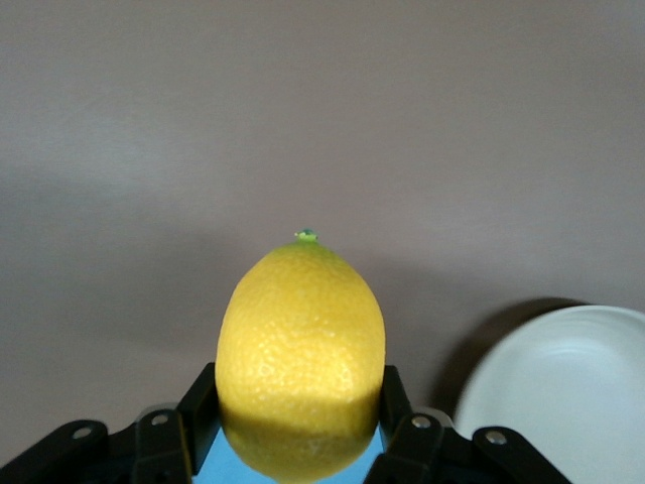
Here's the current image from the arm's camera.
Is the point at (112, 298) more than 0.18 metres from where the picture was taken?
yes

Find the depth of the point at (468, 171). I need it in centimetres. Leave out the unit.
28.4

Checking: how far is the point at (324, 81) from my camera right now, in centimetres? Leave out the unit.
27.4

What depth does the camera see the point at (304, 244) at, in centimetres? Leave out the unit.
13.9

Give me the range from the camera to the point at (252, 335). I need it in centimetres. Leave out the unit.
11.7

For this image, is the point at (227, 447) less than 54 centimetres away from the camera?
yes

